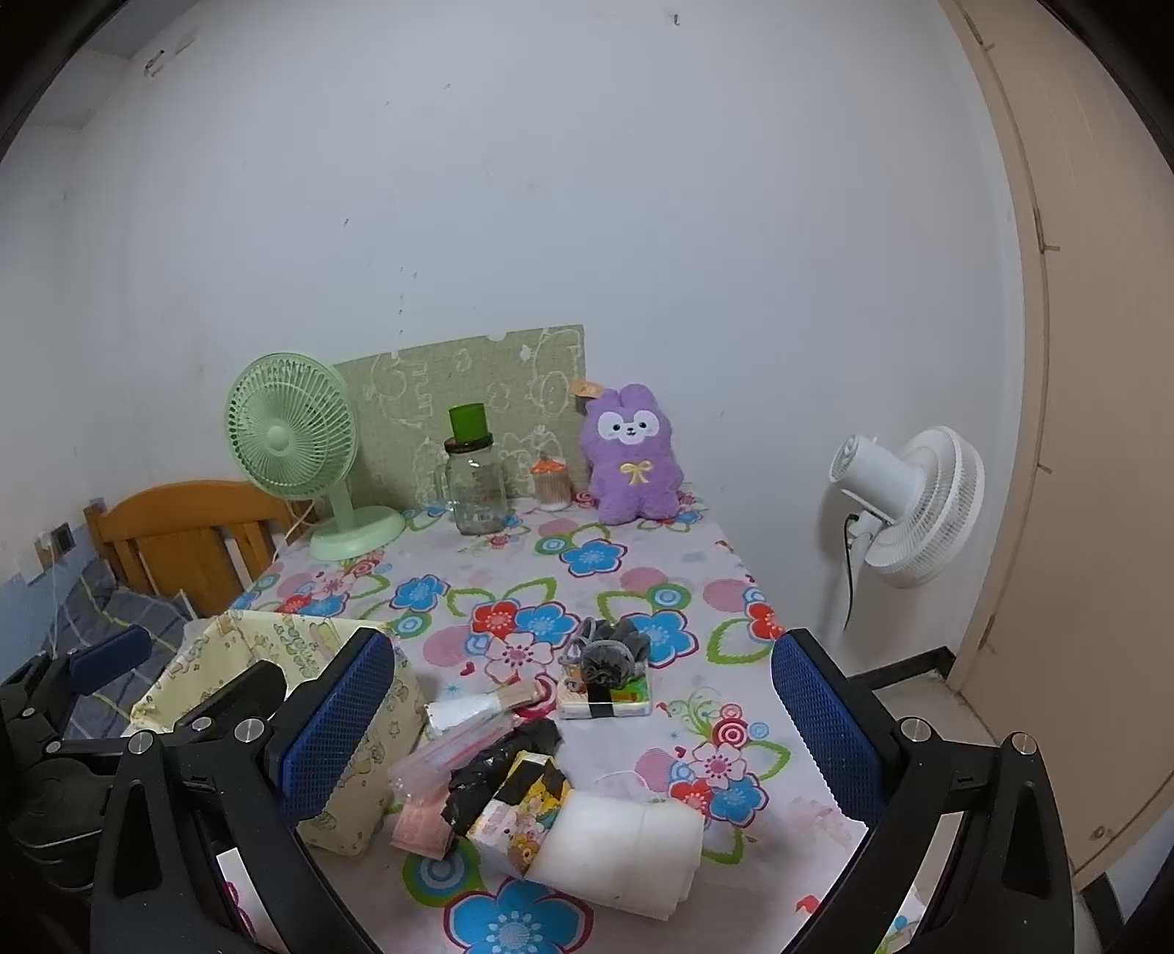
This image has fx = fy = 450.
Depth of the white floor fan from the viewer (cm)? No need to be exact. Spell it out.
fifty-eight centimetres

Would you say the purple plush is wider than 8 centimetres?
yes

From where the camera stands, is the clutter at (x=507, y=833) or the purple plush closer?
the clutter

